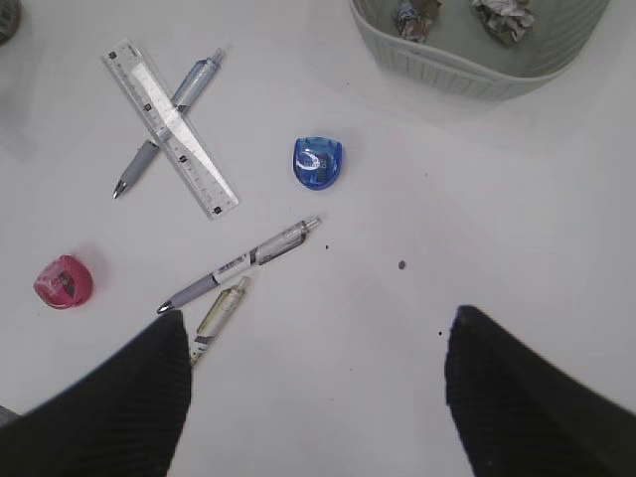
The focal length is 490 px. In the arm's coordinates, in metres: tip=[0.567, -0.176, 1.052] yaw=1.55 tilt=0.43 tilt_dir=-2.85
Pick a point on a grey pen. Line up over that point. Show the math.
Grey pen: at (294, 236)
Spot straight below the gripper: (356, 246)
Error right in the picture ≈ -0.048 m
Error up in the picture ≈ 0.008 m
Picture right, in the arm's axes = (cos(yaw), sin(yaw)) = (cos(1.55), sin(1.55)) = (0.021, 1.000)
Picture up, in the arm's axes = (-sin(yaw), cos(yaw)) = (-1.000, 0.021)
Move = error right · picture right + error up · picture up = -0.048 · (0.021, 1.000) + 0.008 · (-1.000, 0.021) = (-0.009, -0.048) m
Target = tip + move = (0.567, -0.176) + (-0.009, -0.048) = (0.558, -0.224) m
Length of the move = √((-0.009)² + (-0.048)²) = 0.049 m
Lined up already (within 0.02 m)? 0.049 ≥ 0.02, so no
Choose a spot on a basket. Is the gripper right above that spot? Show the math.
Basket: at (460, 60)
Spot straight below the gripper: (356, 246)
Error right in the picture ≈ 0.064 m
Error up in the picture ≈ 0.114 m
Picture right, in the arm's axes = (cos(yaw), sin(yaw)) = (cos(1.55), sin(1.55)) = (0.021, 1.000)
Picture up, in the arm's axes = (-sin(yaw), cos(yaw)) = (-1.000, 0.021)
Move = error right · picture right + error up · picture up = 0.064 · (0.021, 1.000) + 0.114 · (-1.000, 0.021) = (-0.113, 0.066) m
Target = tip + move = (0.567, -0.176) + (-0.113, 0.066) = (0.454, -0.110) m
Length of the move = √((-0.113)² + 0.066²) = 0.131 m
Lined up (within 0.02 m)? 0.131 ≥ 0.02, so no
